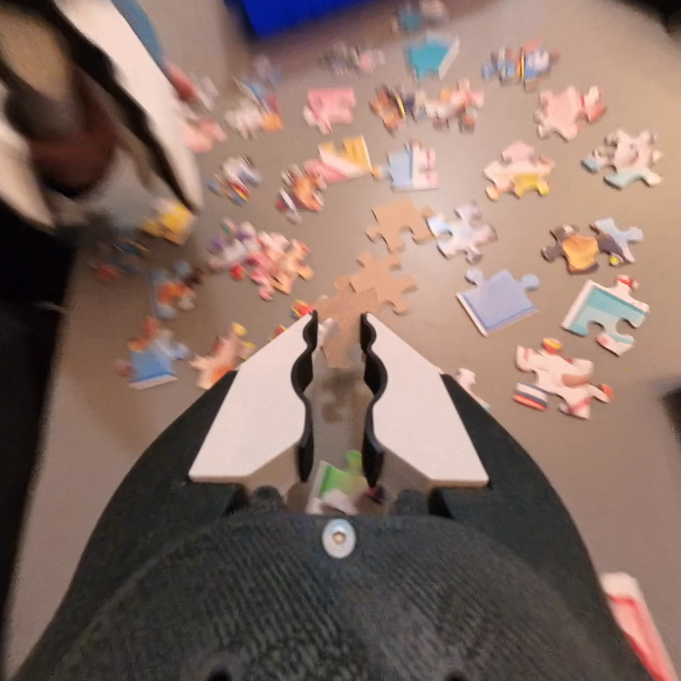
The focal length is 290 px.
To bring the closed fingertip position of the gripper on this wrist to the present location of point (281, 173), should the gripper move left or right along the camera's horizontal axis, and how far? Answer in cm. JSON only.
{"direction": "left", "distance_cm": 5.0}

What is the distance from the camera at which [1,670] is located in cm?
16.9

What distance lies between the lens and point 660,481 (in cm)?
14.7

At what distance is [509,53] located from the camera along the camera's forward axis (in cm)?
24.2

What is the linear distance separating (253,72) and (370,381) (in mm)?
341

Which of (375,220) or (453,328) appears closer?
(453,328)

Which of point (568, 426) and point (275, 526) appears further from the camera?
point (568, 426)

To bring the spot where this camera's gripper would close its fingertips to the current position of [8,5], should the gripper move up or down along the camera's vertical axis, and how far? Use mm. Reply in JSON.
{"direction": "up", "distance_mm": 129}

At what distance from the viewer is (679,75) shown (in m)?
0.213

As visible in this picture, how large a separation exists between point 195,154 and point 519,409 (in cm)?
33.3

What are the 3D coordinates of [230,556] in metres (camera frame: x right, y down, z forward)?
(-0.018, 0.036, 0.047)

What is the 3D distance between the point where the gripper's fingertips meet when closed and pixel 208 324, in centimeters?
11.6

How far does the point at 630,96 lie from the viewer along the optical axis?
21.4 centimetres

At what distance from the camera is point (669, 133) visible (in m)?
0.201

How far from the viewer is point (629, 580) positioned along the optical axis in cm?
13.8

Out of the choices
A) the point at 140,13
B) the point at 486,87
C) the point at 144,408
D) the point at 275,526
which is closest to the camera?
the point at 275,526

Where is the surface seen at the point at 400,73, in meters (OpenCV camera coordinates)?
(0.054, -0.237, 0.253)

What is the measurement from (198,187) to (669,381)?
359 mm

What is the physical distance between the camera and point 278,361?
0.098 m

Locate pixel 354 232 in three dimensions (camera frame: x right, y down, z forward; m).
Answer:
(0.011, -0.083, 0.218)

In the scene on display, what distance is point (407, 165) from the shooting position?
22.6 centimetres

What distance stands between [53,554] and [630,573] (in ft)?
1.079

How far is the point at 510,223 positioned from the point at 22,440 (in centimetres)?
38.0

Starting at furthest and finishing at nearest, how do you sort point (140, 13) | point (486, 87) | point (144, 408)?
point (486, 87)
point (144, 408)
point (140, 13)

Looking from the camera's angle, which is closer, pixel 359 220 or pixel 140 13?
pixel 140 13

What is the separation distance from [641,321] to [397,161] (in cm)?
19.6

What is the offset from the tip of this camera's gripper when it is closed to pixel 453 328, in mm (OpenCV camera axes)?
(74, 6, 34)
